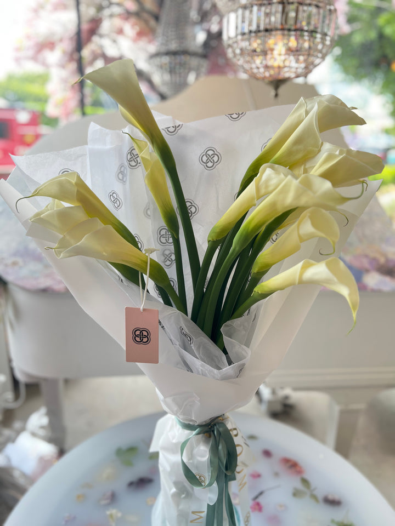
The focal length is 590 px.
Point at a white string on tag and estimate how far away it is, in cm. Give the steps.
Location: (141, 295)
Edge pixels: (141, 312), (150, 247)
Span in pixels = √((150 - 141)² + (312 - 247)²) = 66 px
Actual span ≈ 8.7 cm
Depth = focal length · actual span / span in pixels = 590 · 8.7 / 66 = 77.8 cm
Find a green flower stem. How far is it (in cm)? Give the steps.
Location: (181, 212)
Edge pixels: (165, 141), (195, 287)
Span in pixels = √((195 - 165)² + (287 - 141)²) = 149 px
Actual span ≈ 21.2 cm
Depth = focal length · actual span / span in pixels = 590 · 21.2 / 149 = 83.9 cm
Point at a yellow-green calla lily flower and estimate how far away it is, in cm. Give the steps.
Location: (148, 126)
Edge pixels: (113, 62), (196, 282)
Span in pixels = √((196 - 113)² + (282 - 62)²) = 235 px
Actual span ≈ 31.3 cm
Depth = focal length · actual span / span in pixels = 590 · 31.3 / 235 = 78.6 cm
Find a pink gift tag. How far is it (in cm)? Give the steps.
Location: (142, 335)
Edge pixels: (139, 308), (144, 362)
Span in pixels = √((144 - 139)² + (362 - 308)²) = 54 px
Actual span ≈ 7.5 cm
Depth = focal length · actual span / span in pixels = 590 · 7.5 / 54 = 81.9 cm
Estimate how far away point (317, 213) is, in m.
0.70
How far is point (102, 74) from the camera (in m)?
0.74
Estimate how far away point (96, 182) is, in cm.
90.1
